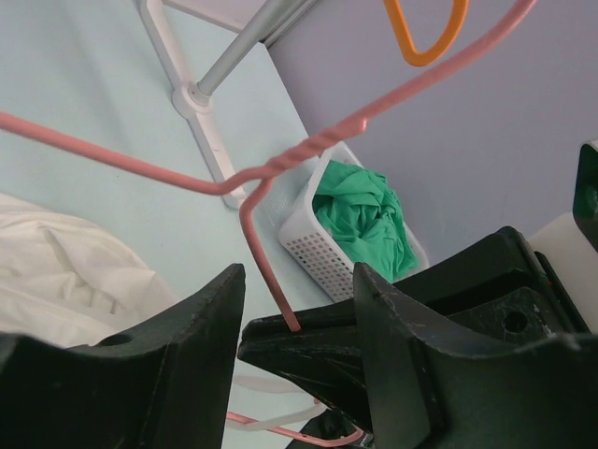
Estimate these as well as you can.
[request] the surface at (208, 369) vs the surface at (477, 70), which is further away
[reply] The surface at (477, 70)
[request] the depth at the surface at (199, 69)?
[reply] 624 mm
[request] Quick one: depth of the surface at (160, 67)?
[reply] 552 mm
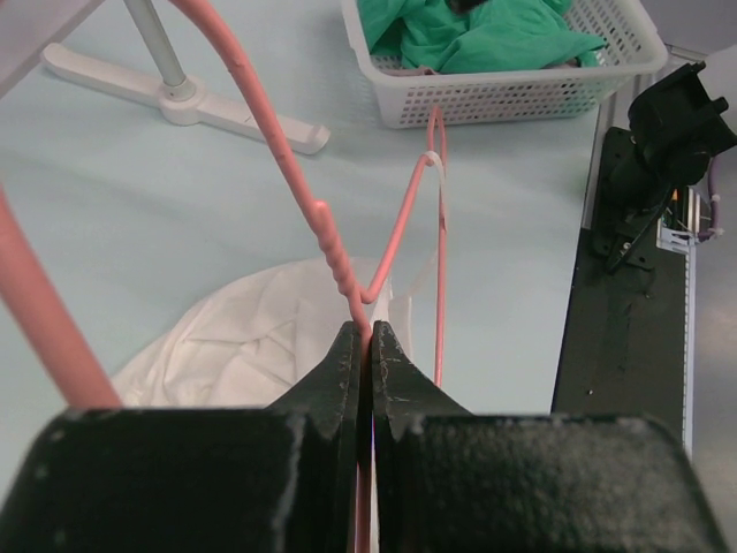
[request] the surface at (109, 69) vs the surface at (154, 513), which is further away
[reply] The surface at (109, 69)
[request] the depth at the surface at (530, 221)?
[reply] 509 mm
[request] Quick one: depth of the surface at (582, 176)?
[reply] 545 mm
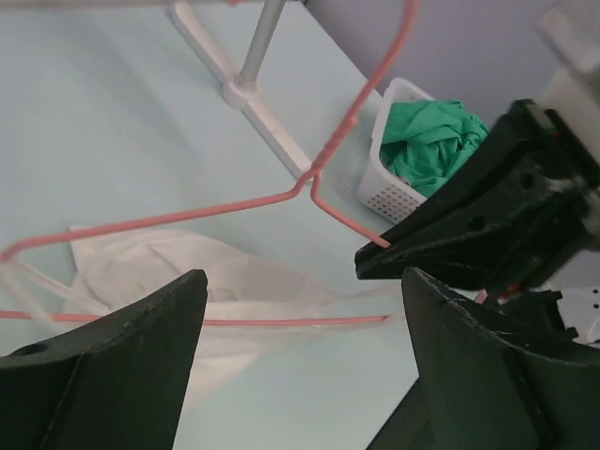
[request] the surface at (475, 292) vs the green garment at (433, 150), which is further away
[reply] The green garment at (433, 150)
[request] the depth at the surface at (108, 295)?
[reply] 388 mm
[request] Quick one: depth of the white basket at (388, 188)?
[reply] 549 mm
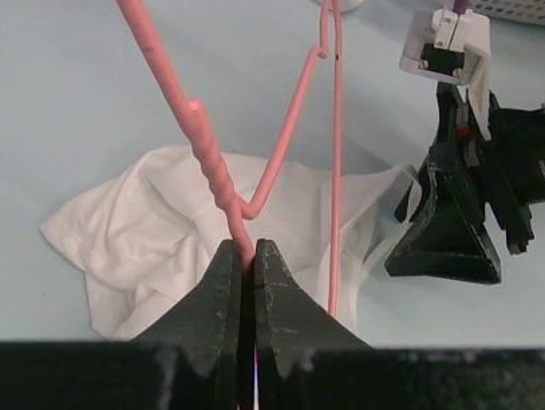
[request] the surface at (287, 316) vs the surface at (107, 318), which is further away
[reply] The surface at (107, 318)
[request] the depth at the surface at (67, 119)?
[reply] 433 mm
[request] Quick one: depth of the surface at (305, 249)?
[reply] 418 mm
